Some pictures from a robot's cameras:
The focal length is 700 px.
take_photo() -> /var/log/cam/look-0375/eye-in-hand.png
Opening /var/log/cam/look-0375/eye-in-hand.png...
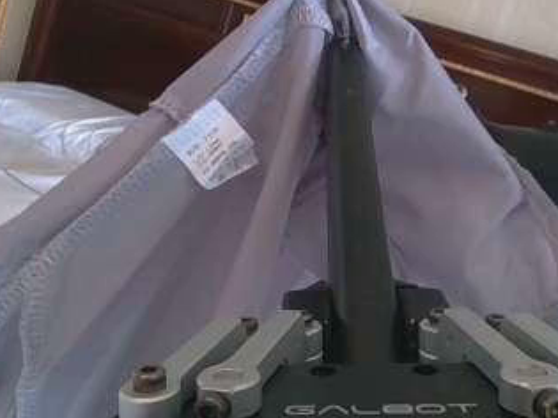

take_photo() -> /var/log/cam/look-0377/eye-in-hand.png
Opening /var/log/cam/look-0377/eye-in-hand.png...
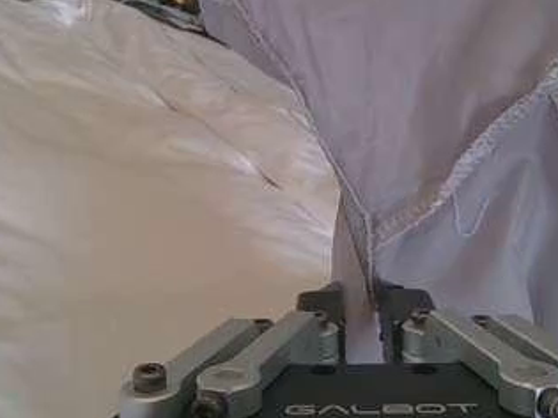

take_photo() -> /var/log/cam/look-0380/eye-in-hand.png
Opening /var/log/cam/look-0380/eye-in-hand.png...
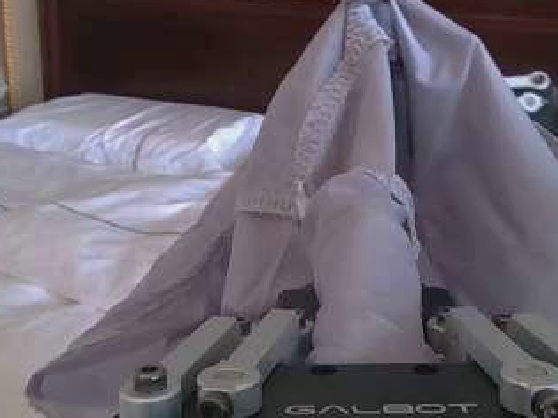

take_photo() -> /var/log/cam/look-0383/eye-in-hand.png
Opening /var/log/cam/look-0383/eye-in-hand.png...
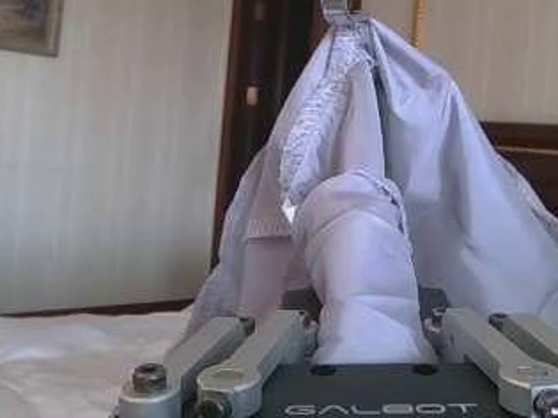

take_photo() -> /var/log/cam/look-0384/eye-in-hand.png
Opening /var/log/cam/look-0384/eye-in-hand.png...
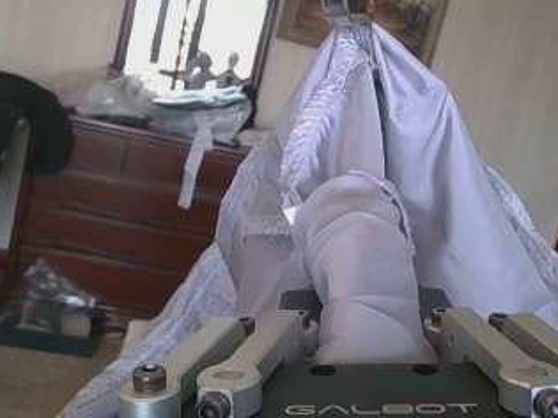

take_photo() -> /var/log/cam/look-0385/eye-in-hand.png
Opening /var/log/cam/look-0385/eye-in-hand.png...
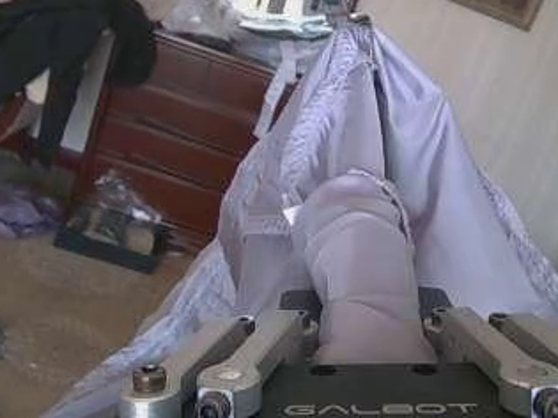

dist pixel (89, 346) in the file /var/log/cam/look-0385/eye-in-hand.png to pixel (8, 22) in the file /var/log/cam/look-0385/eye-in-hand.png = 1.22 m
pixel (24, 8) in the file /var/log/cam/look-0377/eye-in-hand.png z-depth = 1.65 m
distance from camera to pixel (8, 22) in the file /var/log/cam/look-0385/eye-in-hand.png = 2.58 m
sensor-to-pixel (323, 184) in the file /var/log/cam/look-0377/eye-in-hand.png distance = 1.10 m
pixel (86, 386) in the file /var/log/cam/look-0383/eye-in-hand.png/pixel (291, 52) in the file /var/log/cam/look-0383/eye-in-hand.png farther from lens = Pixel (291, 52) in the file /var/log/cam/look-0383/eye-in-hand.png
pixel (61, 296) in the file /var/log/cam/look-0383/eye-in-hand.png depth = 3.76 m
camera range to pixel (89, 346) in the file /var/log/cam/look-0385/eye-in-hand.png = 2.32 m
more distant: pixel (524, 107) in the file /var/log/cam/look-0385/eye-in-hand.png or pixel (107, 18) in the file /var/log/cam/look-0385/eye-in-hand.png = Pixel (524, 107) in the file /var/log/cam/look-0385/eye-in-hand.png
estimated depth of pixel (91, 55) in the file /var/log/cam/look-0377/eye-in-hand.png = 1.42 m
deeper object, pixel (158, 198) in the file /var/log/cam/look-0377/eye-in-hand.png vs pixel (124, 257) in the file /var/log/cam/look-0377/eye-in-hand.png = Pixel (158, 198) in the file /var/log/cam/look-0377/eye-in-hand.png
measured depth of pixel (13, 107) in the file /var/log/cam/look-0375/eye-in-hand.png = 1.95 m
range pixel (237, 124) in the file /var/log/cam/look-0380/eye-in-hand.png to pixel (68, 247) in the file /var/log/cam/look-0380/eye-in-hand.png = 0.82 m
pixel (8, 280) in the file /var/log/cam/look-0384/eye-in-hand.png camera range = 3.06 m
